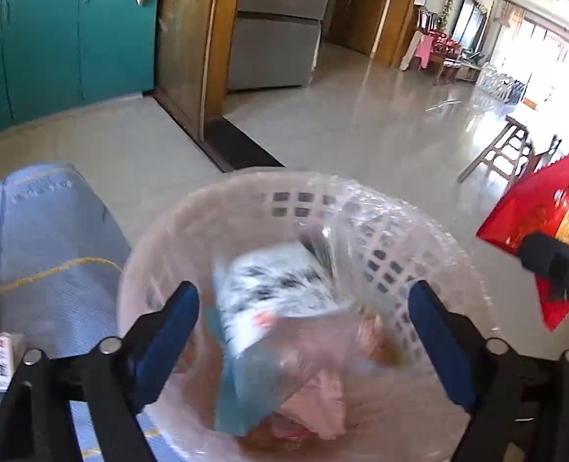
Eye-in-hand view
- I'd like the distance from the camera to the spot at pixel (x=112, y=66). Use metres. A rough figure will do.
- About 1.2 m
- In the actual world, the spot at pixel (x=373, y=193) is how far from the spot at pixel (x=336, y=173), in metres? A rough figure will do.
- About 1.0 m
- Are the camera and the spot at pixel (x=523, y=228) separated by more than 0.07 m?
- Yes
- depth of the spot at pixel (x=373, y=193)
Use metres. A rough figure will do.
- About 0.3 m
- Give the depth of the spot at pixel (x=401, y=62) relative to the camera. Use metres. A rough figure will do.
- About 3.5 m
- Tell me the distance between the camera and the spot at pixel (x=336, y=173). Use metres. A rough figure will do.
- About 1.3 m
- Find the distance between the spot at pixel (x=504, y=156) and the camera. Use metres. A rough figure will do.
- About 1.3 m
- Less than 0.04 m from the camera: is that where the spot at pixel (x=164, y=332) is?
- No
